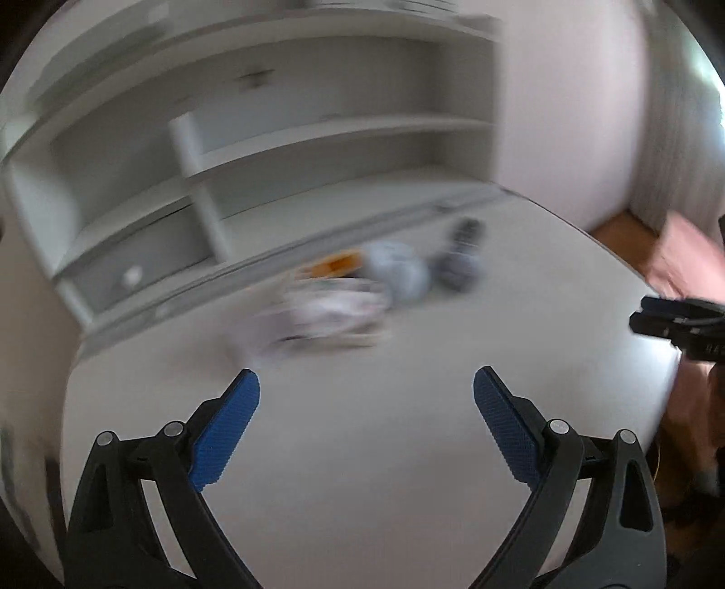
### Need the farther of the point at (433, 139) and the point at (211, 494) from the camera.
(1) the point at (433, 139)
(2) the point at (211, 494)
1

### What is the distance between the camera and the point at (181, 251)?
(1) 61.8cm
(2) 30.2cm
2

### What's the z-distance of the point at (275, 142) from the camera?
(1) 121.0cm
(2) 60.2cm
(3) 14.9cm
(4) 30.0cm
4

